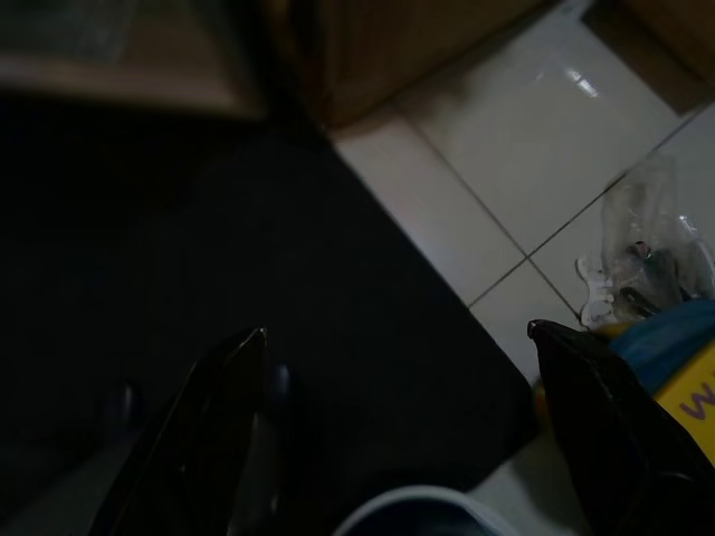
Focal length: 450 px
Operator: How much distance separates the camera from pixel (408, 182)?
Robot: That's 0.647 m.
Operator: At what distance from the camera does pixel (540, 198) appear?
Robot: 0.645 m, roughly.
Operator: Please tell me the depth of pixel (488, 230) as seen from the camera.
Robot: Roughly 0.639 m.
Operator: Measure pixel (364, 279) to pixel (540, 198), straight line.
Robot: It comes to 0.283 m.
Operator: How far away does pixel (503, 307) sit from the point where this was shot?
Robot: It's 0.625 m away.
